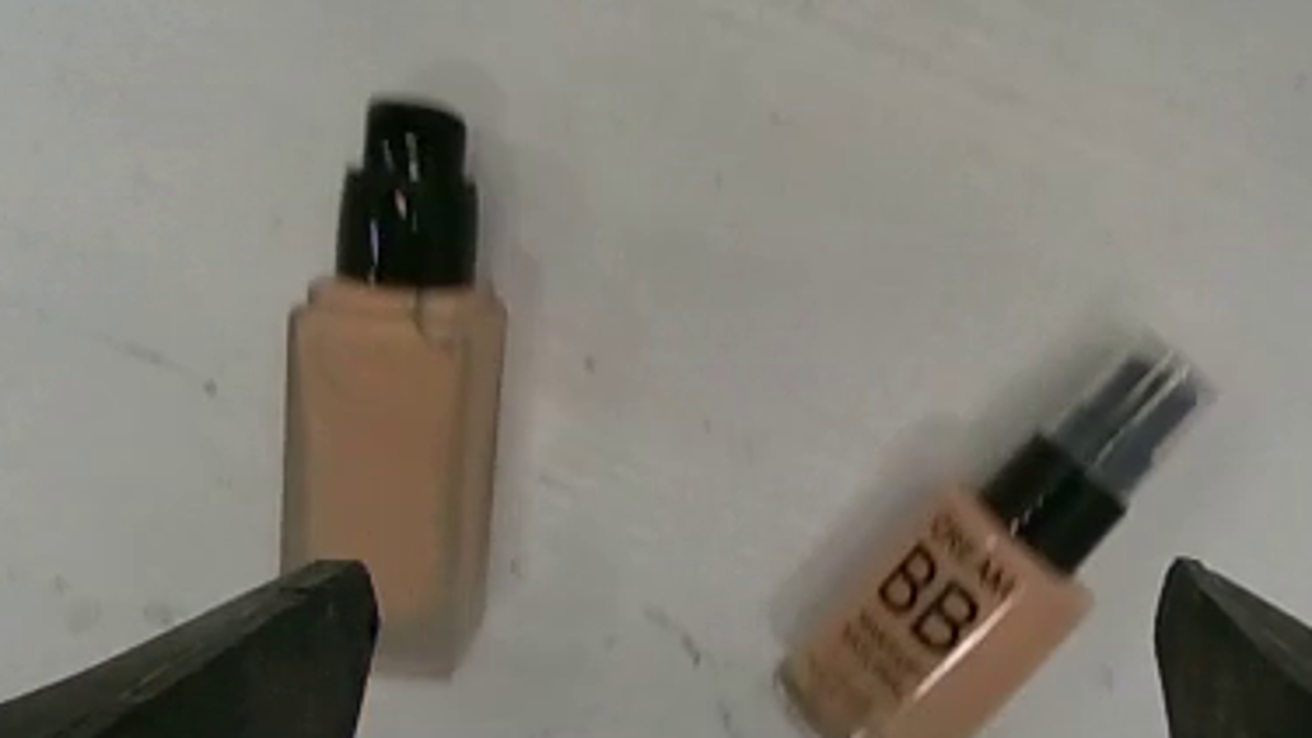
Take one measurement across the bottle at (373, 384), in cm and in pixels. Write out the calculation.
True size: about 3.5 cm
Edges: (289, 378), (499, 394)
Apparent size = sqrt((499 - 289)^2 + (394 - 378)^2) = 211 px
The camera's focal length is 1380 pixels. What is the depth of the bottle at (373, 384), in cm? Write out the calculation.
Distance from the camera = focal length * true size / apparent size = 1380 * 3.5 / 211 = 22.9 cm
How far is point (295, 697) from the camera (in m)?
0.126
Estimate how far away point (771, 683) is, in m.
0.278
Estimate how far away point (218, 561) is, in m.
0.267
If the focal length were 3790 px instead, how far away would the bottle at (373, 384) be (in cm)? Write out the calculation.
Distance from the camera = focal length * true size / apparent size = 3790 * 3.5 / 211 = 62.9 cm
